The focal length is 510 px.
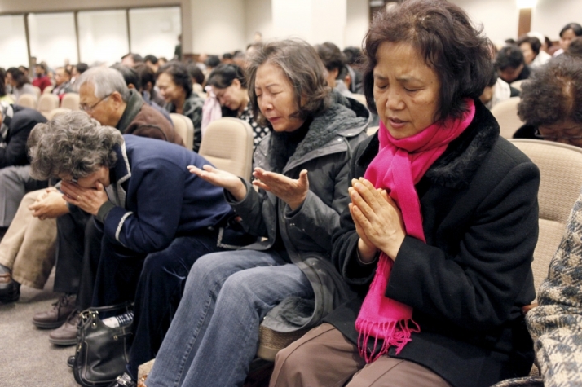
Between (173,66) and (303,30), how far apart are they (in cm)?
167

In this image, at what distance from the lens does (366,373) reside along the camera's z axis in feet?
3.67

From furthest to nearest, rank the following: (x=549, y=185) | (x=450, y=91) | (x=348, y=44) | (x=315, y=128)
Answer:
(x=348, y=44)
(x=315, y=128)
(x=549, y=185)
(x=450, y=91)

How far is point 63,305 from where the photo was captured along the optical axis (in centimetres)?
249

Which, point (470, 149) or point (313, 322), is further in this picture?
point (313, 322)

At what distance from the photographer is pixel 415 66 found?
3.67 feet

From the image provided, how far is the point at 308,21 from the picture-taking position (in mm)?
5175

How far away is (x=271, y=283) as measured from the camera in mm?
1540

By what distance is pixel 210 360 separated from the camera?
1.46 metres

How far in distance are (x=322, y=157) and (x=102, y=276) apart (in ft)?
3.40

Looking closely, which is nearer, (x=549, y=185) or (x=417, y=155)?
(x=417, y=155)

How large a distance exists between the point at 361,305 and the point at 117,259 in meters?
1.13

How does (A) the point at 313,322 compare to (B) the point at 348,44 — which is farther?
(B) the point at 348,44

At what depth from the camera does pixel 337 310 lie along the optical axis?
53.5 inches

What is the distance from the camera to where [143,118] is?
104 inches

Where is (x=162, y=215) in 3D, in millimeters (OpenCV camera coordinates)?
(-465, 80, 1857)

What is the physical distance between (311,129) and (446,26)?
71cm

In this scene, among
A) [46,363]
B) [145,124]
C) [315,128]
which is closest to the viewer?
[315,128]

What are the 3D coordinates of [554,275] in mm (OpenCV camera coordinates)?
(499, 156, 975)

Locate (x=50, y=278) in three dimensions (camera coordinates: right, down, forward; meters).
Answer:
(-1.44, 0.51, 3.06)

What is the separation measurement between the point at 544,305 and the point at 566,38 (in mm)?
5578

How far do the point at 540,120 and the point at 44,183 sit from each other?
10.2 ft

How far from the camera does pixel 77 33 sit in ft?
44.6
